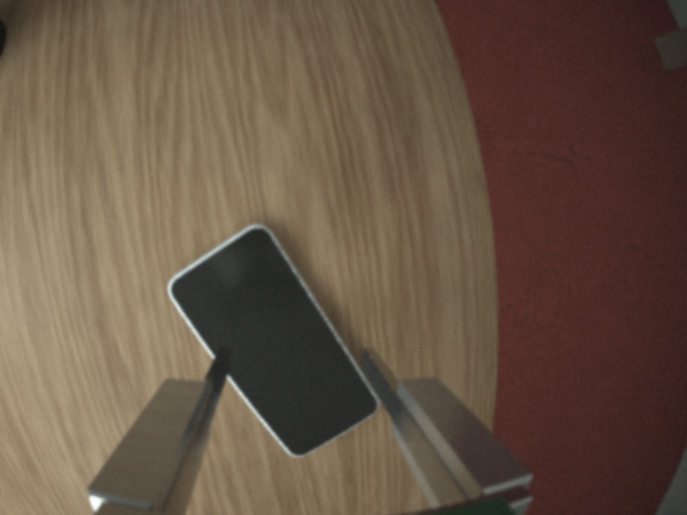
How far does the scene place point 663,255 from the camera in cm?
158.0

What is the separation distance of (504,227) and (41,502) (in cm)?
139.0

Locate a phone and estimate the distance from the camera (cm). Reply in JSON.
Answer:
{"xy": [274, 340], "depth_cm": 20.6}

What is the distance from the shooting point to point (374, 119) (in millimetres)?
221

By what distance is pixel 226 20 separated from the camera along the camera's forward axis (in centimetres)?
19.2

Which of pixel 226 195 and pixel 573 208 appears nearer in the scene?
pixel 226 195

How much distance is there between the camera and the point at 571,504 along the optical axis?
1568 millimetres

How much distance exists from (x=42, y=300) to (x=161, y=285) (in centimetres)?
9.6

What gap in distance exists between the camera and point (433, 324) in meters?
0.241

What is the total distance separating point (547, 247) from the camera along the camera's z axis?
4.131 ft

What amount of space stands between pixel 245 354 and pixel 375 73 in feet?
0.689

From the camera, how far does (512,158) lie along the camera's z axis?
1191 millimetres

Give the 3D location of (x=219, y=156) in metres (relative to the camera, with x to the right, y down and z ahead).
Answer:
(-0.076, -0.064, 0.198)

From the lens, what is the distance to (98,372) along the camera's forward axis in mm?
185

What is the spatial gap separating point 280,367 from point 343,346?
0.139 ft

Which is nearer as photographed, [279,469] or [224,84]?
[224,84]

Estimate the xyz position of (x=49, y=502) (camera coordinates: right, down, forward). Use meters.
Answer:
(-0.257, 0.233, 0.172)
